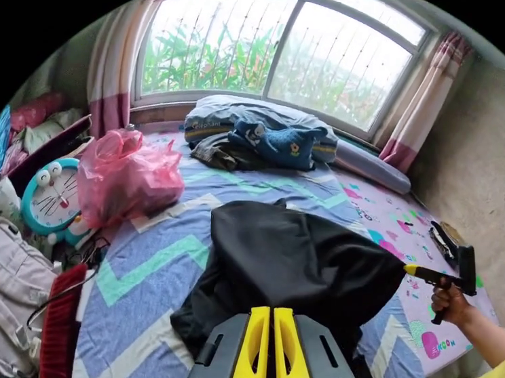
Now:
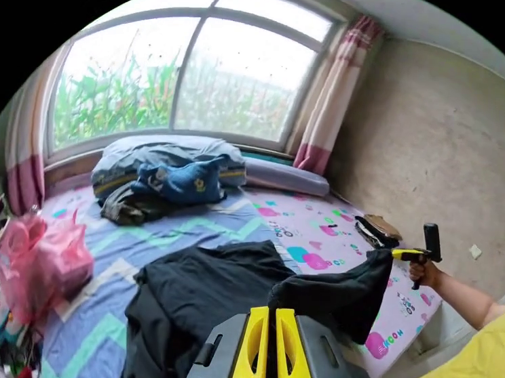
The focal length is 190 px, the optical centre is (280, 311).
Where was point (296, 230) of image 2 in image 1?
[375, 217]
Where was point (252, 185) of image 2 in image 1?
[338, 166]
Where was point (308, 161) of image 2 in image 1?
[394, 157]
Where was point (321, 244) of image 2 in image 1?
[397, 237]
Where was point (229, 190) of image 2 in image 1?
[317, 164]
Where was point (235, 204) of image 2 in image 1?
[323, 177]
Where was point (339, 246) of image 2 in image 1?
[412, 243]
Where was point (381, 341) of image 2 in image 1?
[436, 343]
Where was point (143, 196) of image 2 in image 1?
[238, 146]
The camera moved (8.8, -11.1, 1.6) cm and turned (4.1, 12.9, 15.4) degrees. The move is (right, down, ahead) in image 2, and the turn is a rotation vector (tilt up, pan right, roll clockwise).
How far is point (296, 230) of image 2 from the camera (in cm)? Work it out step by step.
Same point in image 1: (375, 217)
Lens distortion: too large to triangulate
Estimated depth ≈ 114.5 cm
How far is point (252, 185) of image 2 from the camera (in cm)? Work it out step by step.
Same point in image 1: (338, 166)
Lens distortion: too large to triangulate
Estimated depth ≈ 136.7 cm
